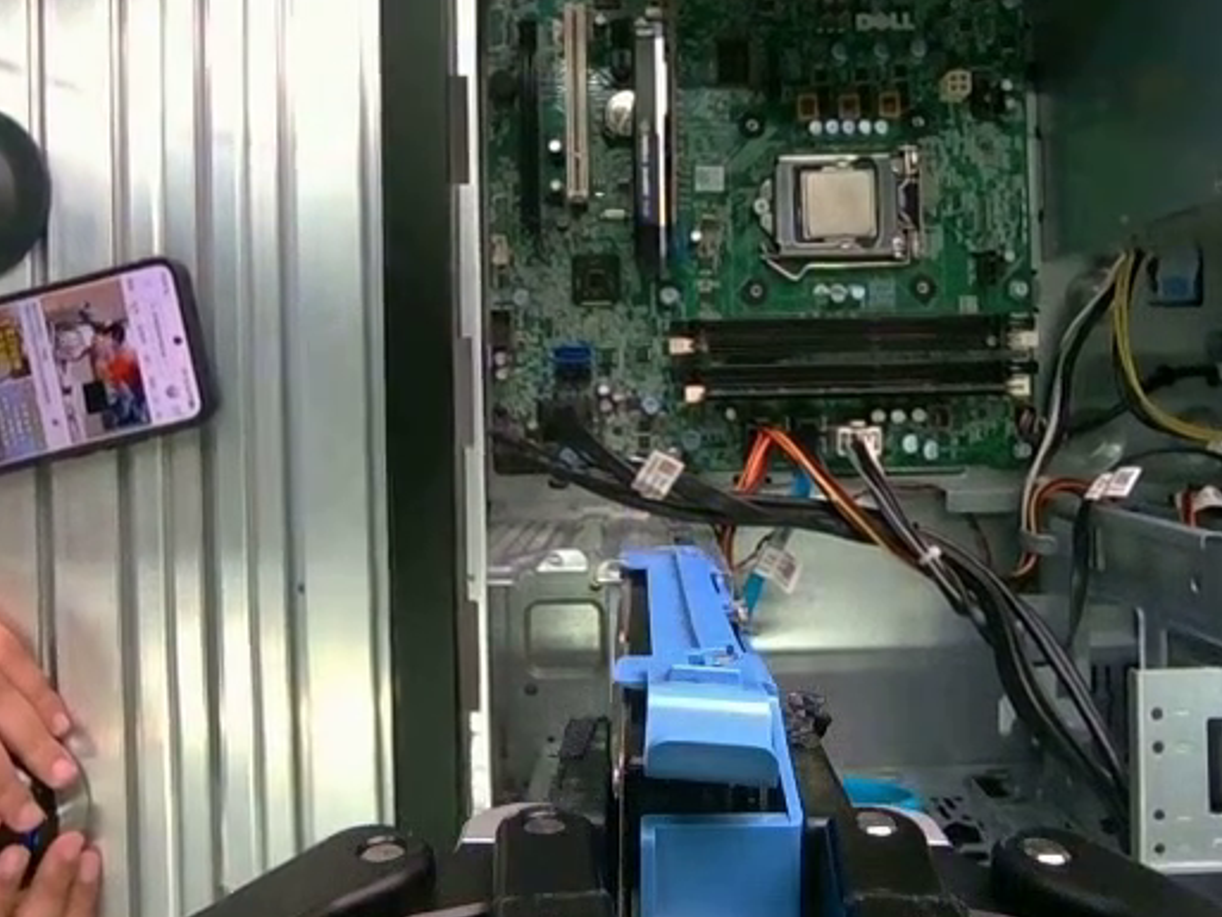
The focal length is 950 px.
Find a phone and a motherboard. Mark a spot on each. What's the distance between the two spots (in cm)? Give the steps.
Phone: pixel (86, 365), depth ~ 42.7 cm
Motherboard: pixel (758, 170), depth ~ 42.2 cm
Offset across the image ~ 31.8 cm
Depth offset = 42.7 - 42.2 = 0.5 cm
Distance = sqrt(offset across the image**2 + depth offset**2) = sqrt(31.8**2 + 0.5**2) = 31.8 cm
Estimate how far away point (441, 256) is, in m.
0.27
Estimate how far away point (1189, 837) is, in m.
0.27
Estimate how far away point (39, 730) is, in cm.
41.9
